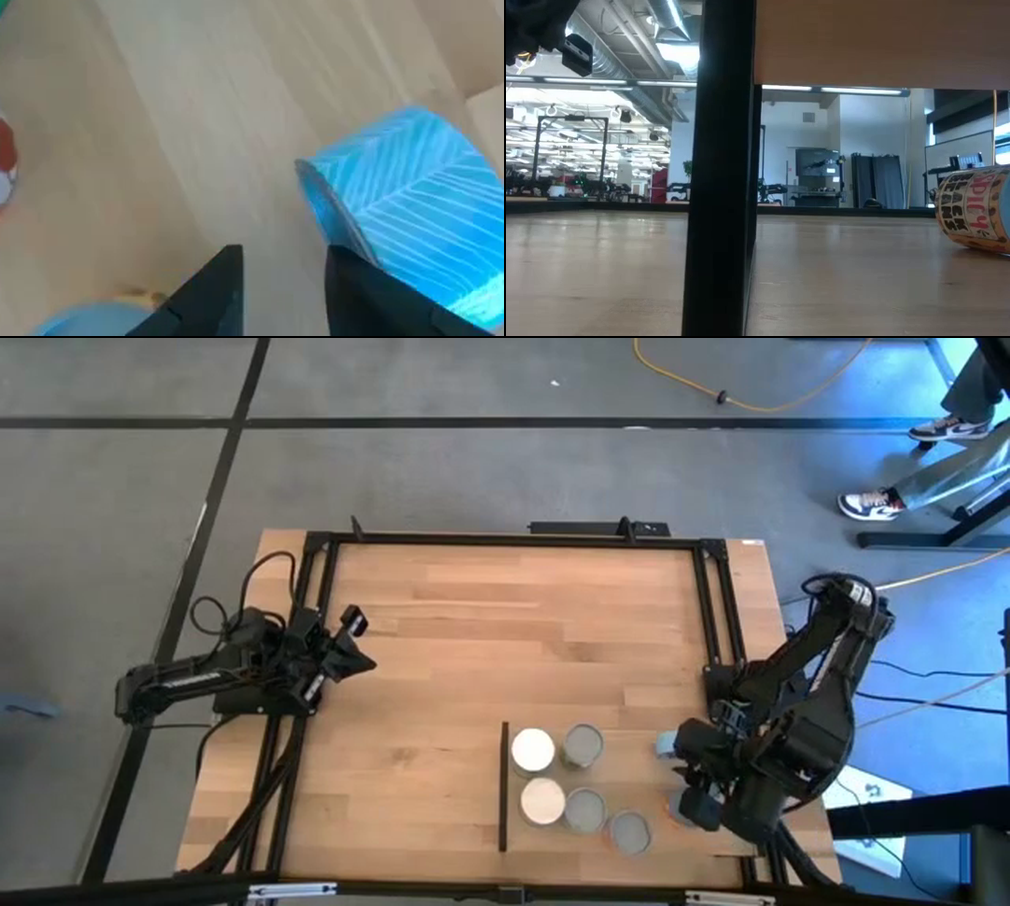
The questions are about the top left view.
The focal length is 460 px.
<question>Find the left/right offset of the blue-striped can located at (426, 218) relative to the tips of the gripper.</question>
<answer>0.026 metres to the right</answer>
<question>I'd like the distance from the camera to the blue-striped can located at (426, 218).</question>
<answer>0.095 metres</answer>
